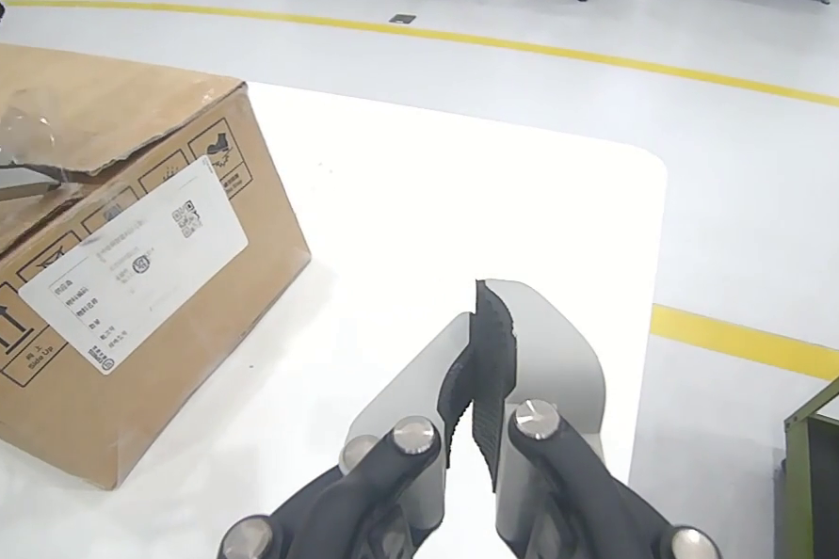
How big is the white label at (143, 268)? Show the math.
Actual span ≈ 12.8 cm
Edge pixels: (60, 333), (229, 202)
Span in pixels = √((229 - 60)² + (333 - 202)²) = 214 px
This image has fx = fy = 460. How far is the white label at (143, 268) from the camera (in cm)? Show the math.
Depth = focal length × actual span / span in pixels = 460 × 12.8 / 214 = 27.5 cm
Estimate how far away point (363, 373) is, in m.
0.354
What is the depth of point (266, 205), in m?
0.352
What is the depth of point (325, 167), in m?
0.511
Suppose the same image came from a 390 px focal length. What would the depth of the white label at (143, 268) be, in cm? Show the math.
Depth = focal length × actual span / span in pixels = 390 × 12.8 / 214 = 23.3 cm
